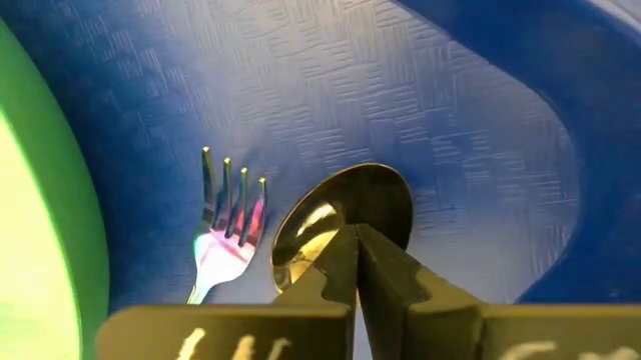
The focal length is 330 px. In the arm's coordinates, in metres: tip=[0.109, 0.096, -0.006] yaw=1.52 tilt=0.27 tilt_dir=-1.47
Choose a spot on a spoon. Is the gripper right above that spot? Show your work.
Spoon: pixel (345, 216)
Going straight down, the gripper lands at: (354, 236)
Error right in the image ≈ -0.002 m
Error up in the image ≈ 0.009 m
Image right, in the arm's axes = (cos(yaw), sin(yaw)) = (cos(1.52), sin(1.52)) = (0.051, 0.999)
Image up, in the arm's axes = (-sin(yaw), cos(yaw)) = (-0.999, 0.051)
Move = error right × image right + error up × image up = -0.002 × (0.051, 0.999) + 0.009 × (-0.999, 0.051) = (-0.009, -0.002) m
Target = tip + move = (0.109, 0.096) + (-0.009, -0.002) = (0.100, 0.094) m
Length of the move = √((-0.009)² + (-0.002)²) = 0.009 m
Lined up (within 0.02 m)? 0.009 < 0.02, so yes
